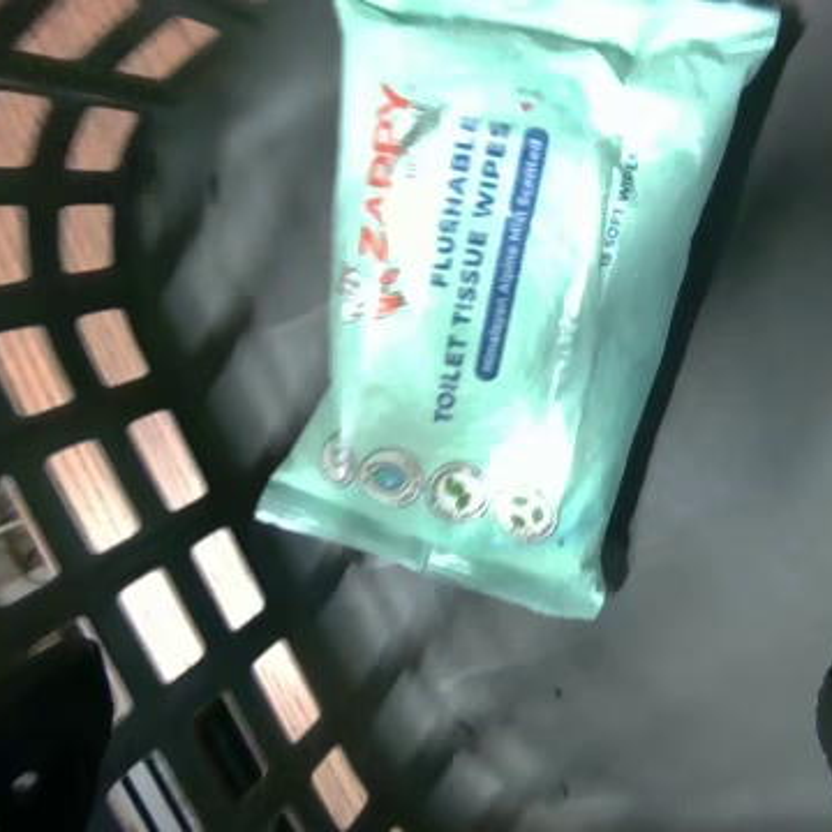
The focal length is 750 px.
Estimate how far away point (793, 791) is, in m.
0.181
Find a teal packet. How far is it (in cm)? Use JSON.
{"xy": [537, 112], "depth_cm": 13.7}
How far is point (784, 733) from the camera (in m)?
0.178
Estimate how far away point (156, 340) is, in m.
0.199
